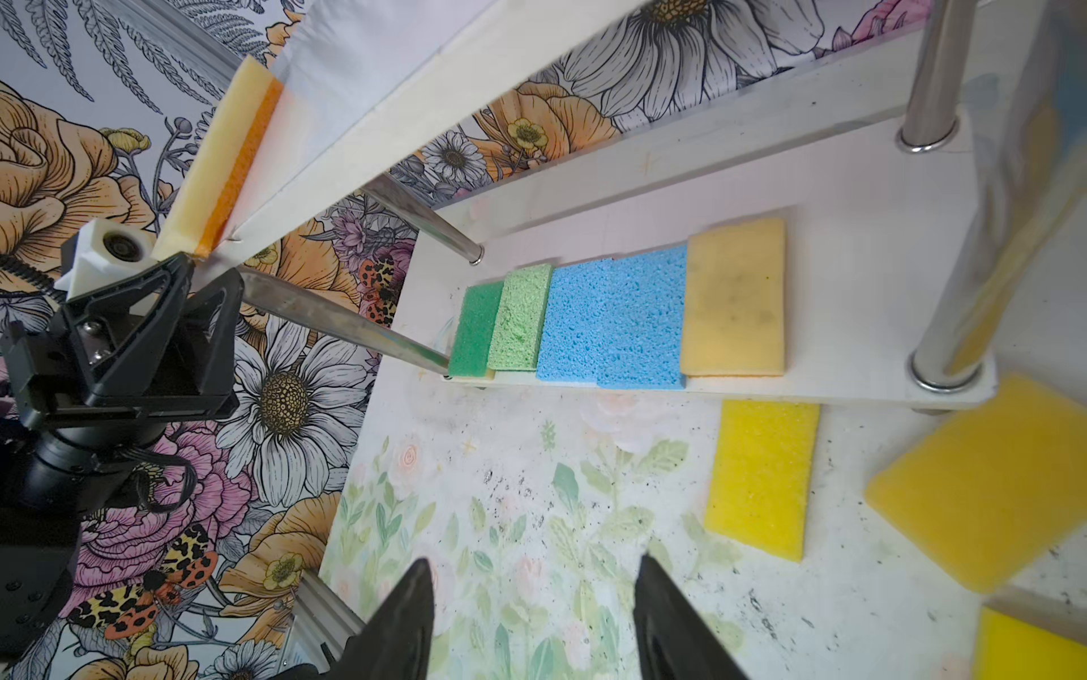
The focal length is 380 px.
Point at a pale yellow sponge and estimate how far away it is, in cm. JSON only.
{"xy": [734, 301], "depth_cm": 28.7}
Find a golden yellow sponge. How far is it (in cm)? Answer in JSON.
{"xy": [205, 202], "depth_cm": 21.9}
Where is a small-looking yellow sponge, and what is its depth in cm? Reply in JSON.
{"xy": [756, 508], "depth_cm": 30.4}
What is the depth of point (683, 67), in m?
0.455
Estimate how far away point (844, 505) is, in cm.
28.5
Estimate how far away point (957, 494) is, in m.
0.234
